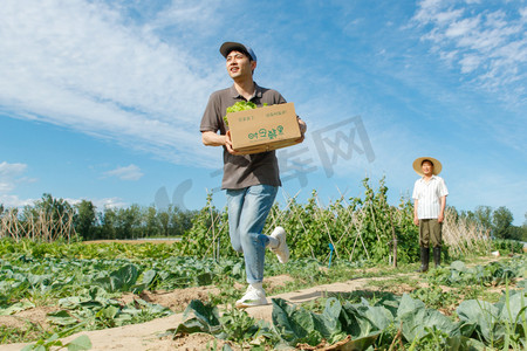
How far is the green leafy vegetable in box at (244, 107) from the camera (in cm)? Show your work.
Edge pixels: (225, 123), (266, 103)
Physical span ~ 34.2 cm
Span in pixels = sqrt((266 - 225)**2 + (123 - 103)**2) = 46 px
Focal length ~ 390 px
Depth = focal length * physical span / span in pixels = 390 * 34.2 / 46 = 290.0 cm
